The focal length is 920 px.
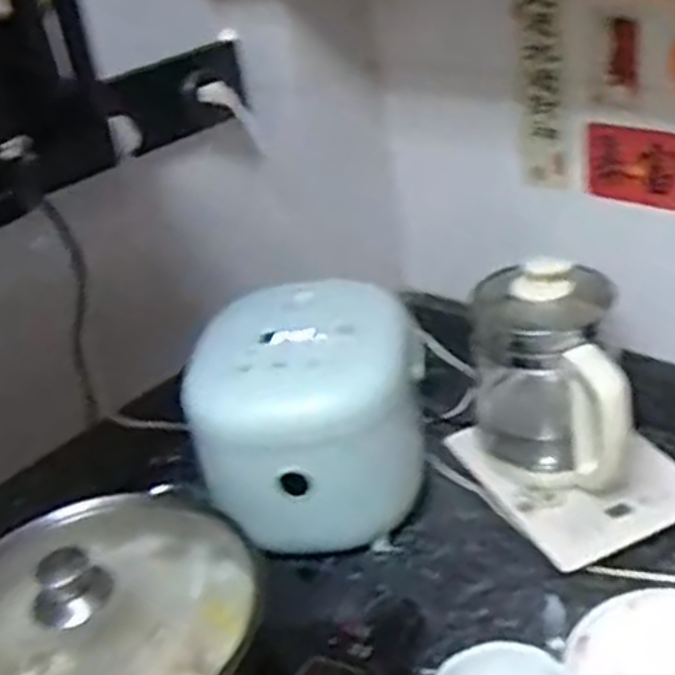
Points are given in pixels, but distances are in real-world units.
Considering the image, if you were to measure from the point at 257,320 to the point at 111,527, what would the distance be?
234mm

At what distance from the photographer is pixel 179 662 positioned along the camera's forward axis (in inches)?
28.43

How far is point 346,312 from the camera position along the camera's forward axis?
92.5 centimetres

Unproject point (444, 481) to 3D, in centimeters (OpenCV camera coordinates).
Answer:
(11.4, 14.7, 96.9)

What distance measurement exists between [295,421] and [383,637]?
0.654 feet

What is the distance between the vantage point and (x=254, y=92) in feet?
3.287

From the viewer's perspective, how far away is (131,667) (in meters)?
0.730

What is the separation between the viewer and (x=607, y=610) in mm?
772

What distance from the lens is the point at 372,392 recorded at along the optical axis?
2.751 ft

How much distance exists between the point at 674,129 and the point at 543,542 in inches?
15.80

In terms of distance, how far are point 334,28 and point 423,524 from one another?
532 millimetres

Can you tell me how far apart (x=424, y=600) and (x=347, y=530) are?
9.4cm

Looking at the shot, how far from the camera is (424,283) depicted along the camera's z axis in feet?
3.909

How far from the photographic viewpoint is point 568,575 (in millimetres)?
825

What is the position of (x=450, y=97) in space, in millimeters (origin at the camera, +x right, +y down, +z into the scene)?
(133, -280, 1046)

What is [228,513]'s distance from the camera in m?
0.842

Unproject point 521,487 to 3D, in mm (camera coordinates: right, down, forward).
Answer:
(182, 143, 904)
